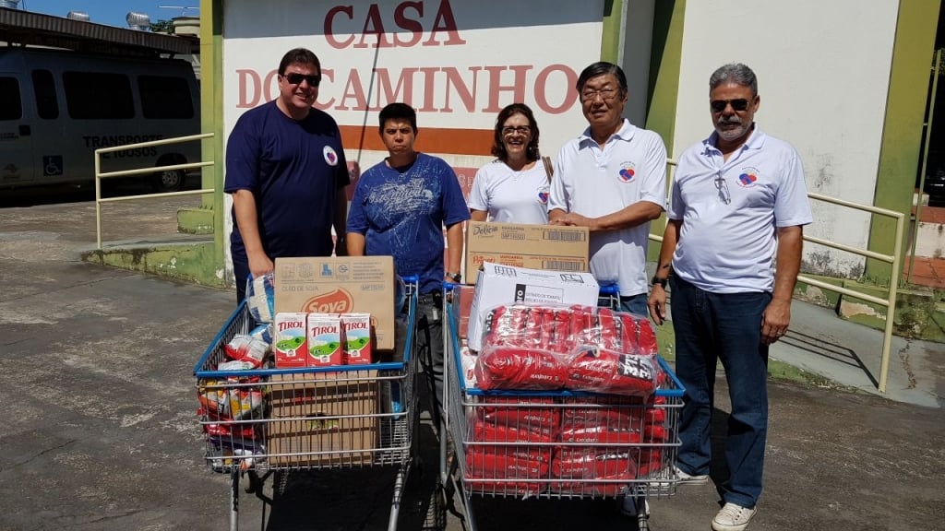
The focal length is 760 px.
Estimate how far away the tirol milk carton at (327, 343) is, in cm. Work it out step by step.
Edge pixels: (325, 313), (325, 366)
True span ≈ 19.0 cm
Apparent span = 366 − 313 = 53 px
Depth = focal length × true span / apparent span = 760 × 19.0 / 53 = 272.5 cm
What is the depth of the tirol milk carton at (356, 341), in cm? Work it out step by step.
Edge pixels: (355, 313), (358, 364)
True span ≈ 19.1 cm
Apparent span = √((358 − 355)² + (364 − 313)²) = 51 px
Depth = focal length × true span / apparent span = 760 × 19.1 / 51 = 284.6 cm
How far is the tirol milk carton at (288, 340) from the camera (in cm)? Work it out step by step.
Edge pixels: (288, 312), (289, 368)
True span ≈ 19.9 cm
Apparent span = √((289 − 288)² + (368 − 312)²) = 56 px
Depth = focal length × true span / apparent span = 760 × 19.9 / 56 = 270.1 cm
